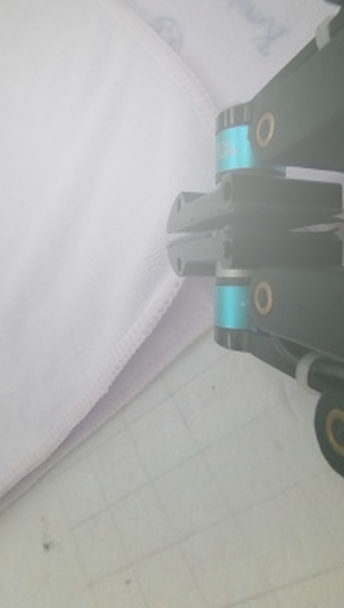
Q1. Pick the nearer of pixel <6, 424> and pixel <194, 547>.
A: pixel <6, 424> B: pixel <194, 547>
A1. B: pixel <194, 547>

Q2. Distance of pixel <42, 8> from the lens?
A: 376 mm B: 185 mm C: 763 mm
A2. B: 185 mm

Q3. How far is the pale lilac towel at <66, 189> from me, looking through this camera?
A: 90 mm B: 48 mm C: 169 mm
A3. C: 169 mm

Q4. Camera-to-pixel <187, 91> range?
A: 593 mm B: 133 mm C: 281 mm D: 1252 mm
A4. B: 133 mm

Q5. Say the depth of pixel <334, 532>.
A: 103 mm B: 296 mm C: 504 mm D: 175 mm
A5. A: 103 mm

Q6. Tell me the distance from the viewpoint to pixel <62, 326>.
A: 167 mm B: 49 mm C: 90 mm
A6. A: 167 mm

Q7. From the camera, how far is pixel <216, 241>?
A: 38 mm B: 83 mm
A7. B: 83 mm

